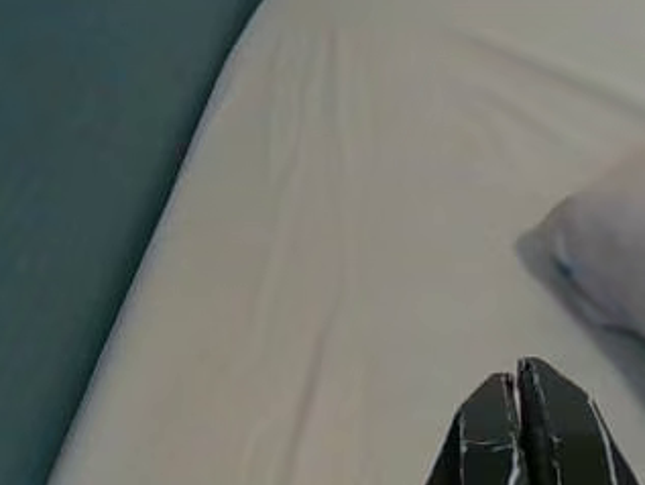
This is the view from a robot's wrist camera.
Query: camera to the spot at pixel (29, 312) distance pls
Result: Roughly 46.2 cm.
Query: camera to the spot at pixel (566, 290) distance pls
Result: Roughly 51.7 cm.
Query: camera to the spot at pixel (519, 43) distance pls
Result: Roughly 73.8 cm.
